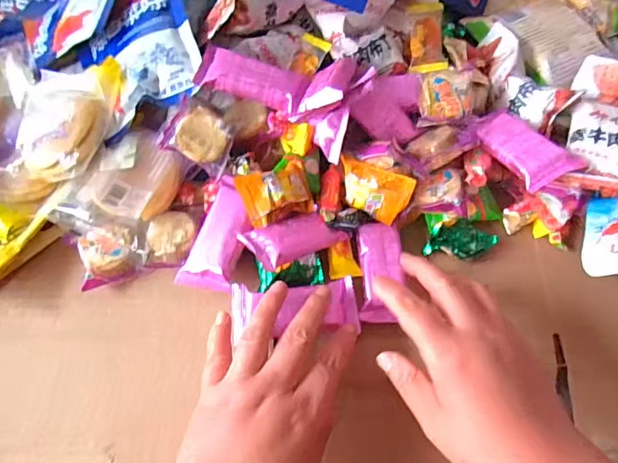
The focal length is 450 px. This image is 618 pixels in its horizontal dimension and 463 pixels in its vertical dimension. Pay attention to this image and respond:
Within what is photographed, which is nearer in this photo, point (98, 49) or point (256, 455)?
point (256, 455)

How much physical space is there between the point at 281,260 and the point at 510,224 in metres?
0.215

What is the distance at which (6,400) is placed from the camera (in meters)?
0.353

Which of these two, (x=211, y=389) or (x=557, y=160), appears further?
(x=557, y=160)

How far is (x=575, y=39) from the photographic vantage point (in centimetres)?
43.4

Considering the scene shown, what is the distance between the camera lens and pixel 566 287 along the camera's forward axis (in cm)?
37.5

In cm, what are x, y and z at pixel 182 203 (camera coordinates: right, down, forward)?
(-11.0, -2.4, 39.5)

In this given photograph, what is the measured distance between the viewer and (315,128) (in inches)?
14.92

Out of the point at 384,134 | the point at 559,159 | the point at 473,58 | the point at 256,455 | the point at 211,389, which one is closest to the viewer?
the point at 256,455

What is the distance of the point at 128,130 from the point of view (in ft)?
1.268

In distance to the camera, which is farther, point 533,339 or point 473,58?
point 473,58

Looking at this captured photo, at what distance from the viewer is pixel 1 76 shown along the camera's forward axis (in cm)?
42.9

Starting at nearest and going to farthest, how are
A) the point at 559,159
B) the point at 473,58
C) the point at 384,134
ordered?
the point at 559,159, the point at 384,134, the point at 473,58

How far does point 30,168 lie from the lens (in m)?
0.381

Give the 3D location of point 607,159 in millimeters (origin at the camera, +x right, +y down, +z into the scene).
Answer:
(227, -55, 344)

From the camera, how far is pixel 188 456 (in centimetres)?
27.8

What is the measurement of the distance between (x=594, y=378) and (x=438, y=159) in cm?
20.9

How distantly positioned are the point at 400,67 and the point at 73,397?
39.1 centimetres

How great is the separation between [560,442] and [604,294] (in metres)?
0.165

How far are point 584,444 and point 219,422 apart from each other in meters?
0.215

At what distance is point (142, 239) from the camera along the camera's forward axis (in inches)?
14.53

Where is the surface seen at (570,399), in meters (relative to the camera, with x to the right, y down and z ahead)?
(0.203, 0.130, 0.351)

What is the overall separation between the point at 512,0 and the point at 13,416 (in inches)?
24.02
